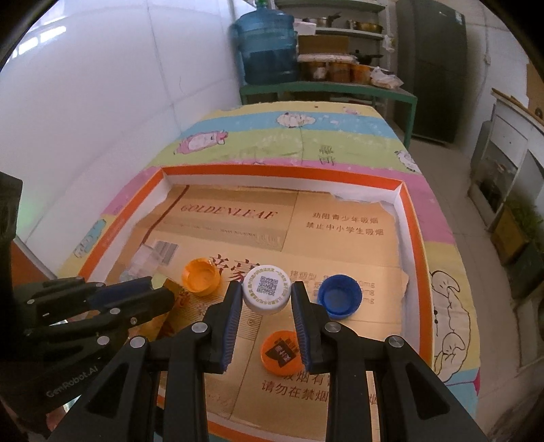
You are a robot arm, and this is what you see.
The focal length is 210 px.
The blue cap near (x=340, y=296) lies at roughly 14 cm from the camera.
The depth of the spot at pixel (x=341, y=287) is 14 cm.
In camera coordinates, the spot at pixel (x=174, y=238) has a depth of 20 cm.
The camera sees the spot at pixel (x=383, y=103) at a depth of 141 cm.
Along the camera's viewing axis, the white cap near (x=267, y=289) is 12 cm out.
